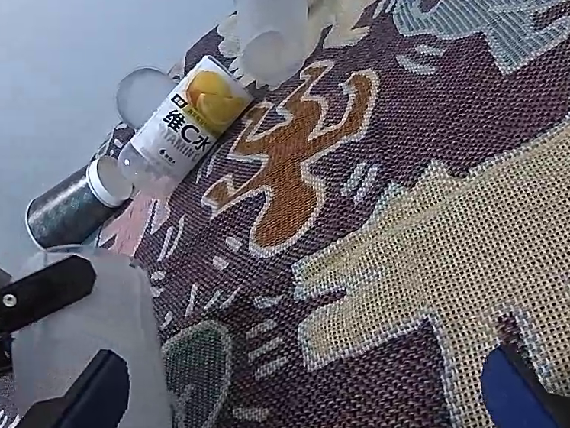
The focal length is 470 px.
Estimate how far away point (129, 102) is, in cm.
54.9
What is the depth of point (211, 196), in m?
0.37
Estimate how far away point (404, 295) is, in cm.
18.1
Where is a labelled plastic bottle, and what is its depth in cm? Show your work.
Location: (207, 99)
Edges: (134, 185), (230, 74)
Size in pixels = sqrt((230 - 134)**2 + (185 - 74)**2) = 147 px
Actual size ~ 13.2 cm
Distance = focal length * actual size / size in pixels = 470 * 13.2 / 147 = 42.2 cm
